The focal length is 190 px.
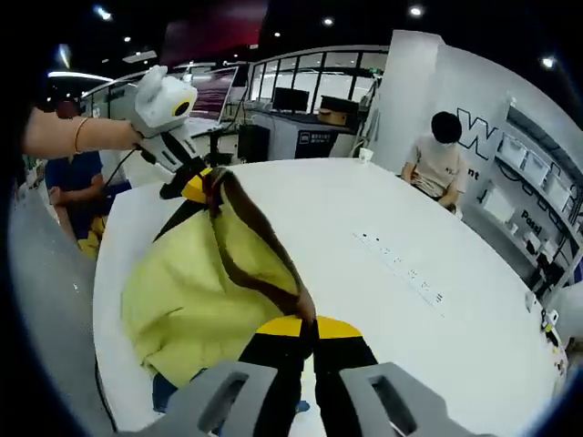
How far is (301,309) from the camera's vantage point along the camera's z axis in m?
0.107

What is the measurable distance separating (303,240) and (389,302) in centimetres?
20.5

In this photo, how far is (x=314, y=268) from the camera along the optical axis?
336 millimetres

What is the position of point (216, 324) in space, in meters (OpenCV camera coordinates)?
(-0.098, 0.114, 0.190)

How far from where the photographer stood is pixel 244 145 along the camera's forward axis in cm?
243.1

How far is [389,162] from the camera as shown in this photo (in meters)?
2.177

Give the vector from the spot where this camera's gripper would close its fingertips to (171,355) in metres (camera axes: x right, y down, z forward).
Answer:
(-0.165, 0.098, 0.026)

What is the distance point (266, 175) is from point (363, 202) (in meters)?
0.321

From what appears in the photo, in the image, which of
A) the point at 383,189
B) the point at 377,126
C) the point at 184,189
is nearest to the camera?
the point at 184,189

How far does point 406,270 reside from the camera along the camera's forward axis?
0.364 metres

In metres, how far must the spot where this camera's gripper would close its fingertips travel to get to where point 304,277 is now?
0.192

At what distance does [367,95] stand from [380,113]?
297mm

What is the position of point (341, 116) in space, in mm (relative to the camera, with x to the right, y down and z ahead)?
(512, -1383, 2081)

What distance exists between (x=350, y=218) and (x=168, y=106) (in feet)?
1.494

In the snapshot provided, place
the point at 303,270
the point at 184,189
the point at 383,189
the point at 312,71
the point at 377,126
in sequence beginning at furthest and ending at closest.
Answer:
the point at 312,71, the point at 377,126, the point at 383,189, the point at 303,270, the point at 184,189

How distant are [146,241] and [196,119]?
22.51 inches

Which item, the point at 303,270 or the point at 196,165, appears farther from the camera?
the point at 303,270

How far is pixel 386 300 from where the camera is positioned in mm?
298

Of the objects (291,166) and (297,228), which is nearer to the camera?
(297,228)

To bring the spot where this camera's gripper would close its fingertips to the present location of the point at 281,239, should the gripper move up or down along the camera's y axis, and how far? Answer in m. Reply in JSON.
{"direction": "up", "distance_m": 0.031}

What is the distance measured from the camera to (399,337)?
9.48 inches

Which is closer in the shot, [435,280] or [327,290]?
[327,290]

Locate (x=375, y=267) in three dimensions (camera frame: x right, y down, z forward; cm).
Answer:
(15.2, 7.9, 36.1)

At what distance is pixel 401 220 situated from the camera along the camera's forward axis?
53.1cm

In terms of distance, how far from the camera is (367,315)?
0.890ft

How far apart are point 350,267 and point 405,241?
0.209m

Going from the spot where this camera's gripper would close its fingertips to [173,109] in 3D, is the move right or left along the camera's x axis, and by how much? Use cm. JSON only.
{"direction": "left", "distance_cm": 15.5}
